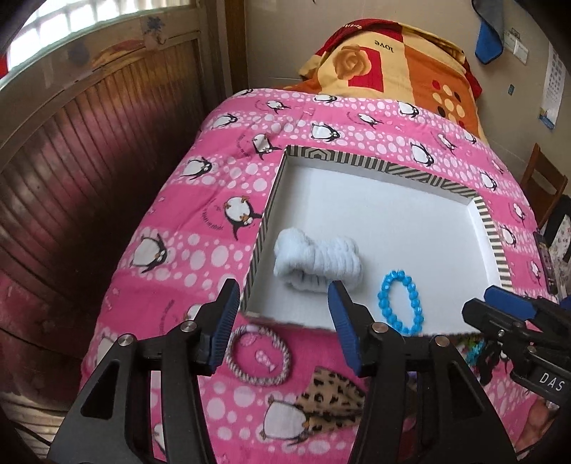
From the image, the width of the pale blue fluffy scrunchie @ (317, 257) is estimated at 48 mm.
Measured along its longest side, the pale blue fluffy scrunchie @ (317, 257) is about 78 mm.
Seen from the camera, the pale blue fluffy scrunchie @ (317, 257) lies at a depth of 176 mm.
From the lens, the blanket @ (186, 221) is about 246 mm away.
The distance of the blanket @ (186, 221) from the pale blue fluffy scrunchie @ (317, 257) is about 163 mm.
